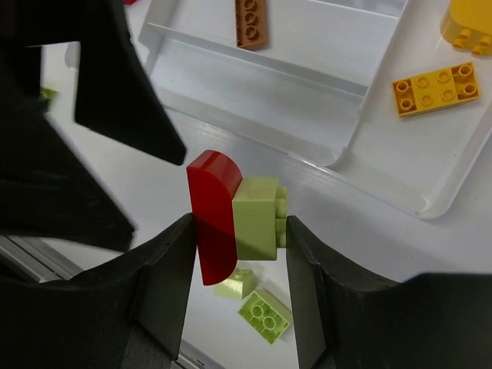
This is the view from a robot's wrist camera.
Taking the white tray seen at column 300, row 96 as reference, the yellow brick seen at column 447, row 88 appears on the right side in the photo.
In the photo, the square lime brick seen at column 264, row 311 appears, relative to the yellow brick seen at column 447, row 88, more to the left.
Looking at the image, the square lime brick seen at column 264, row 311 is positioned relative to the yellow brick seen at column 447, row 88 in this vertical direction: down.
